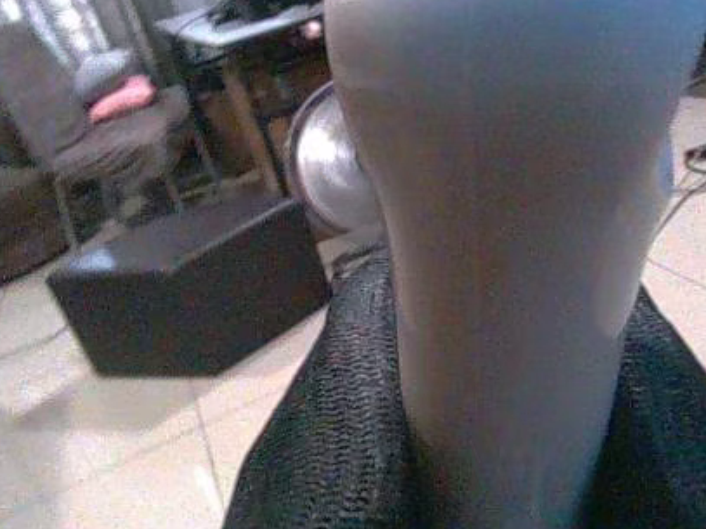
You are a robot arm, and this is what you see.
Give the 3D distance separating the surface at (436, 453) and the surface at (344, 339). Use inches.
They're about 0.6 inches apart.

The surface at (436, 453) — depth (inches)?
It's 2.5 inches away.

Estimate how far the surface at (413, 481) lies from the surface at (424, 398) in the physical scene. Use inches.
Straight line: 0.3 inches.

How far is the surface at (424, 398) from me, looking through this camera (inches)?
Estimated at 2.4 inches.

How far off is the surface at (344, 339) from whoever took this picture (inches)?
Roughly 2.8 inches.

